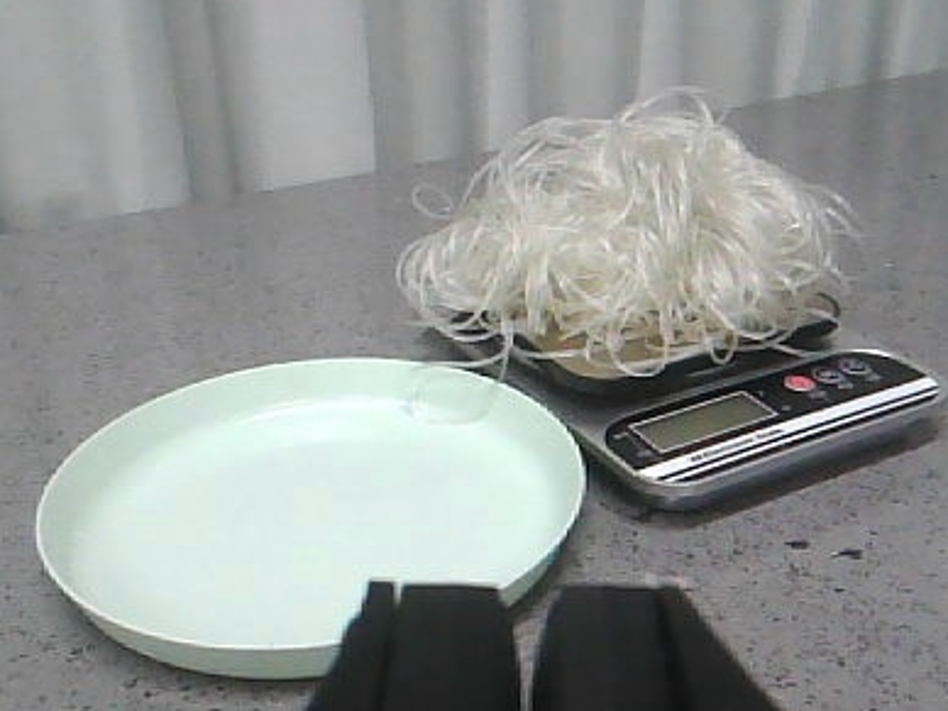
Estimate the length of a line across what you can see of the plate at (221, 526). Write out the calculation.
Actual size ≈ 17.8 cm
Edge pixels: (72, 598), (553, 415)
Size in pixels = √((553 - 72)² + (598 - 415)²) = 515 px
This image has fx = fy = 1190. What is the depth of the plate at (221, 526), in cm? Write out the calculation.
Depth = focal length · actual size / size in pixels = 1190 · 17.8 / 515 = 41.1 cm
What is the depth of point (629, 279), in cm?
45.6
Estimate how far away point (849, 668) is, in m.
0.356
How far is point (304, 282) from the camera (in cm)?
63.7
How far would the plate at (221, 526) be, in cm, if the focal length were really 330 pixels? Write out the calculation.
Depth = focal length · actual size / size in pixels = 330 · 17.8 / 515 = 11.4 cm
